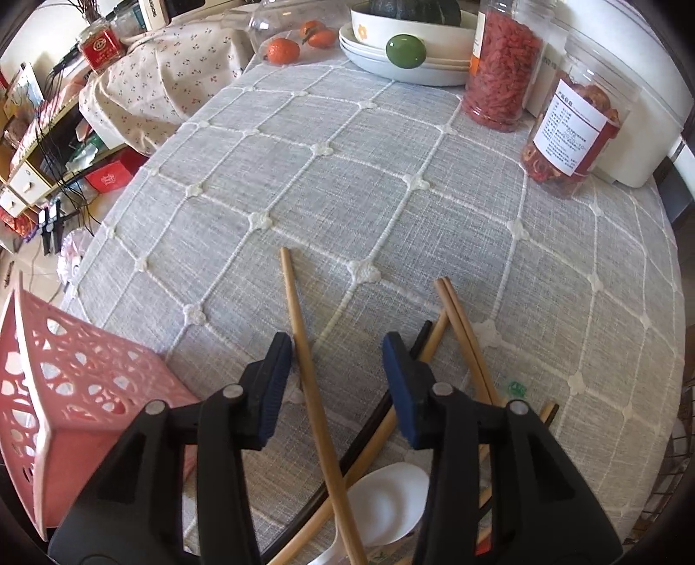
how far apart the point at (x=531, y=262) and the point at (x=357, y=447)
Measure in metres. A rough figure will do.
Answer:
0.14
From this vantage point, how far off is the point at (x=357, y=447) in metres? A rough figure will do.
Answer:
0.10
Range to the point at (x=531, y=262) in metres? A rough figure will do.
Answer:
0.13
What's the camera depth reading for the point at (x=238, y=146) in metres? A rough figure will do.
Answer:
0.19
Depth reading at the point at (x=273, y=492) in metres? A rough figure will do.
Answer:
0.09
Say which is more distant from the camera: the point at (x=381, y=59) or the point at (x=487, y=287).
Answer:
point at (x=381, y=59)
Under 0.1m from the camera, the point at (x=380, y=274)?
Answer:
no
